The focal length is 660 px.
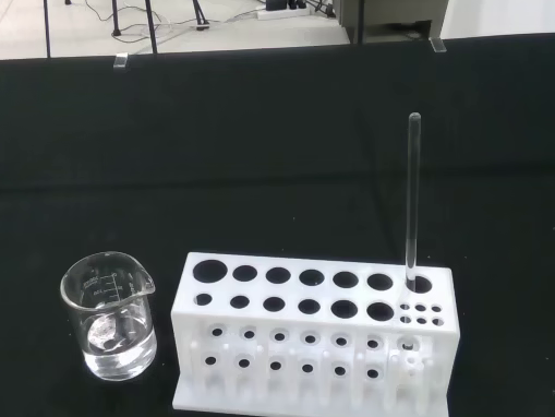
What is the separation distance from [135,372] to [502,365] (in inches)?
12.85

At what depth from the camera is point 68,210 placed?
772 millimetres

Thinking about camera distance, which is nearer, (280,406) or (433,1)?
(280,406)

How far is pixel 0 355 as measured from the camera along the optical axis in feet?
2.028

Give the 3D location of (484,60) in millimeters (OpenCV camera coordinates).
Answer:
(311, -223, 1014)

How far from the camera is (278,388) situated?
57.0cm

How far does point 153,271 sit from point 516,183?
1.420 ft

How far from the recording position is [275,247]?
0.719 metres

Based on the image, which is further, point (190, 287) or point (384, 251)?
point (384, 251)

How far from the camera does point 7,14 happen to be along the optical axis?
9.631ft

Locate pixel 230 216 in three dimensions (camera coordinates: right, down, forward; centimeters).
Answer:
(-5.4, 0.9, 75.8)

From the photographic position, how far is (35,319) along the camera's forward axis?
64.9 cm

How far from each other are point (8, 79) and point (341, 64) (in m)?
0.502

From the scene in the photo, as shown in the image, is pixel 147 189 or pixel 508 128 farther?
pixel 508 128

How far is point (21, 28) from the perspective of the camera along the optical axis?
2824 millimetres

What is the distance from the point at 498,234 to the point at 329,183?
198 mm

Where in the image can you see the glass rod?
[411, 198]

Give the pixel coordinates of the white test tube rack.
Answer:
(310, 347)

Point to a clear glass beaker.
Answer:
(111, 318)

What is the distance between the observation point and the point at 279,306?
0.543m
